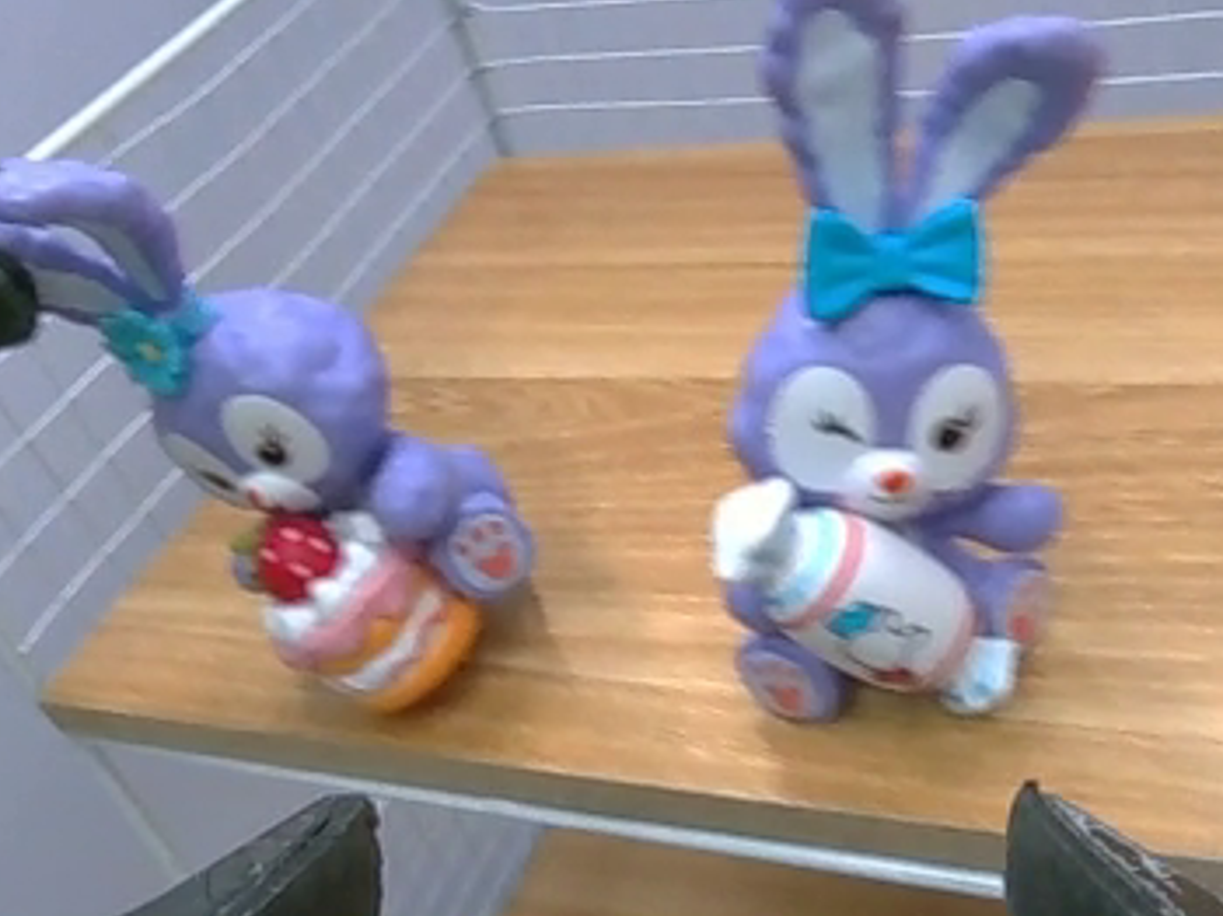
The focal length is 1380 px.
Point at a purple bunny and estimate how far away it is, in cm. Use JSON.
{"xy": [263, 379], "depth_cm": 18.2}
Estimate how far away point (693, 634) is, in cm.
21.0
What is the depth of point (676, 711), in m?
0.200
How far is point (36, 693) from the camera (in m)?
0.237
